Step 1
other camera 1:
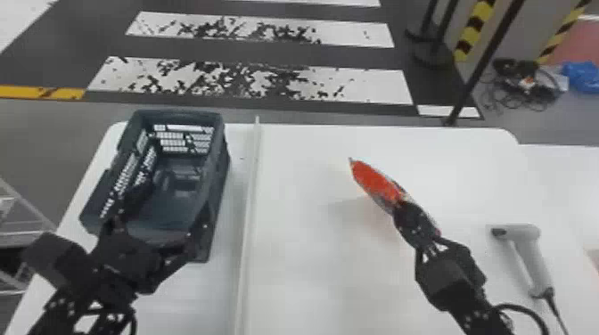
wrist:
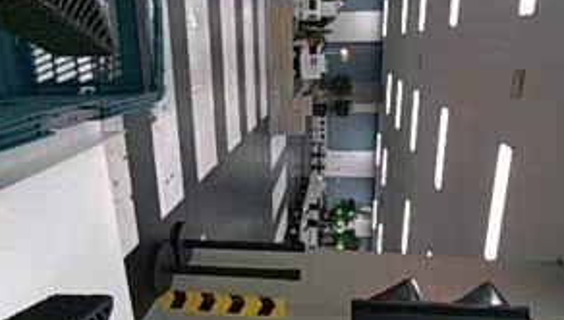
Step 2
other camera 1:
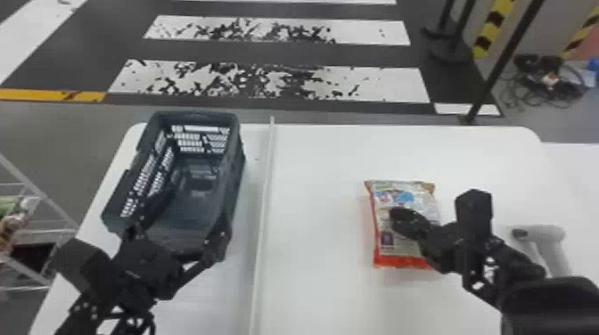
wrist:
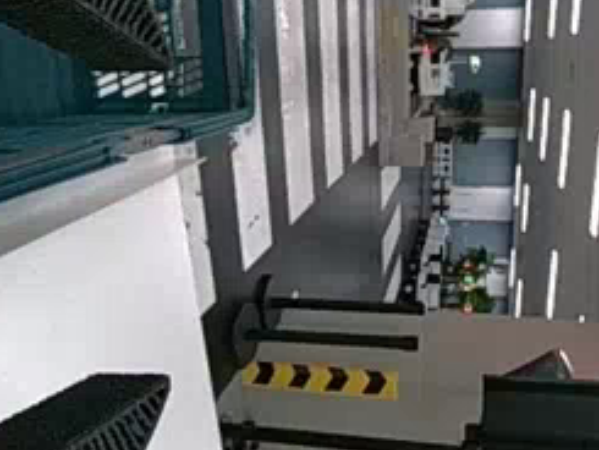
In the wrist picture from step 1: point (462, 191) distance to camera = 5.30 m
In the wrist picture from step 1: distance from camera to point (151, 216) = 2.49 m
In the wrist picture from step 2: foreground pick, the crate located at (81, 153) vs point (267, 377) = the crate located at (81, 153)
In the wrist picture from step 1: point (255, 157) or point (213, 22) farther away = point (255, 157)
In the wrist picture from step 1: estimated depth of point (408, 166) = 8.88 m
